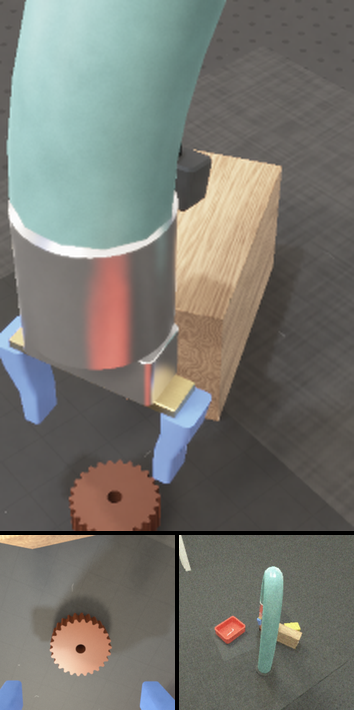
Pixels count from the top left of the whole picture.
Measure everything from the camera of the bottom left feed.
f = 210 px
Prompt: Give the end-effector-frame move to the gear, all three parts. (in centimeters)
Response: 0.0 centimetres left, 1.7 centimetres up, 5.5 centimetres forward

